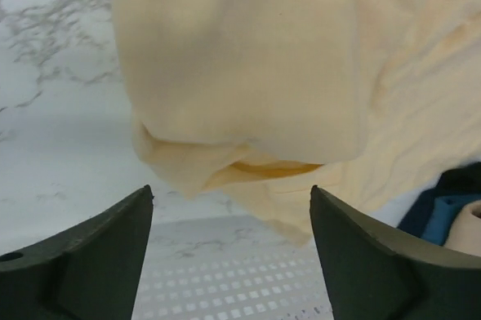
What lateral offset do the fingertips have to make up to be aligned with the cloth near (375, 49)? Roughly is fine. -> Right: 0.11m
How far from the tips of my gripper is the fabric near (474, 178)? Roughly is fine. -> 0.35m
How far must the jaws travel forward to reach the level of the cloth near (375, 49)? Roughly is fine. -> 0.13m
